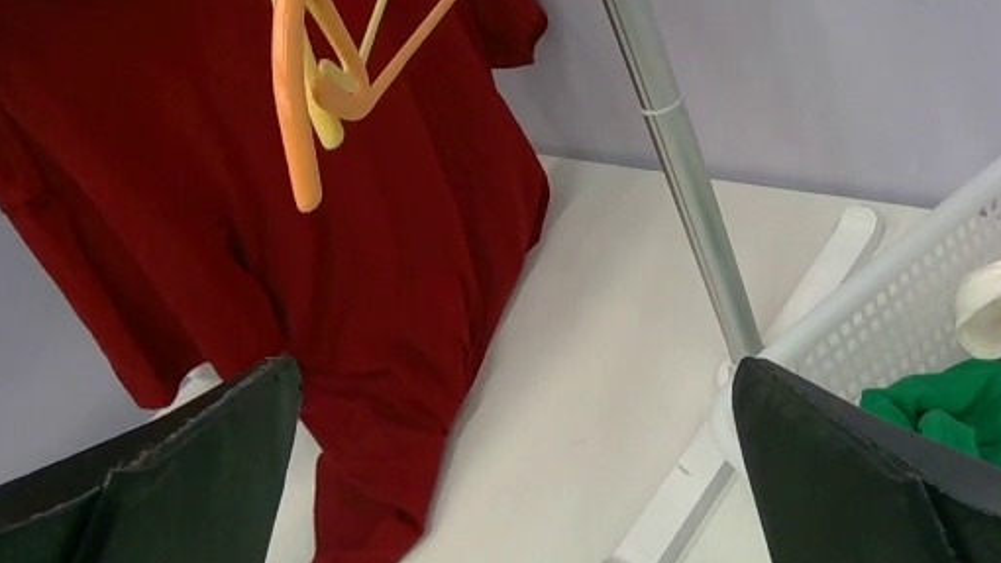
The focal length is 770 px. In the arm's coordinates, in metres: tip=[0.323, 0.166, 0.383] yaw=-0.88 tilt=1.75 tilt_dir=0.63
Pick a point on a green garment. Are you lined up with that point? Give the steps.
Green garment: at (962, 407)
Where the gripper would land if it went straight down: below the image
Error right in the image ≈ 0.156 m
Error up in the image ≈ 0.184 m
Image right, in the arm's axes = (cos(yaw), sin(yaw)) = (cos(-0.88), sin(-0.88)) = (0.637, -0.771)
Image up, in the arm's axes = (-sin(yaw), cos(yaw)) = (0.771, 0.637)
Move = error right × image right + error up × image up = 0.156 × (0.637, -0.771) + 0.184 × (0.771, 0.637) = (0.241, -0.003) m
Target = tip + move = (0.323, 0.166) + (0.241, -0.003) = (0.564, 0.163) m
Distance to move = √(0.241² + (-0.003)²) = 0.241 m
Lined up (within 0.02 m)? 0.241 ≥ 0.02, so no
